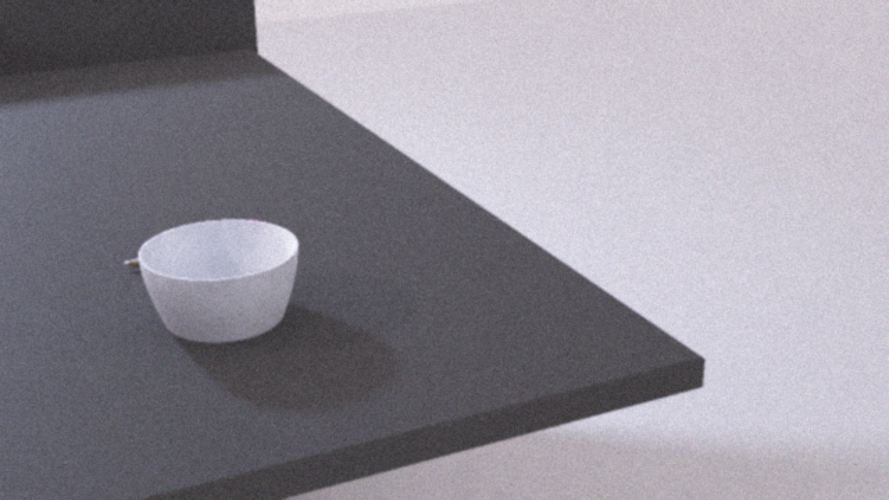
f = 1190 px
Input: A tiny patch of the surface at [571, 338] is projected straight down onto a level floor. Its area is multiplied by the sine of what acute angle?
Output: Roughly 90°.
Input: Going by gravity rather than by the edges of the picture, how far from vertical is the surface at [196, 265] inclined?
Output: Roughly 16°.
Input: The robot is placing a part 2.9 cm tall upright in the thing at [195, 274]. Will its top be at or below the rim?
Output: Yes.
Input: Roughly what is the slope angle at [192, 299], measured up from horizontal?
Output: Roughly 80°.
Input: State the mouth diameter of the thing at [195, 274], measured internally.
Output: Roughly 13.3 cm.
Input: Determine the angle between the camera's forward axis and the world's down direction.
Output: Roughly 67°.
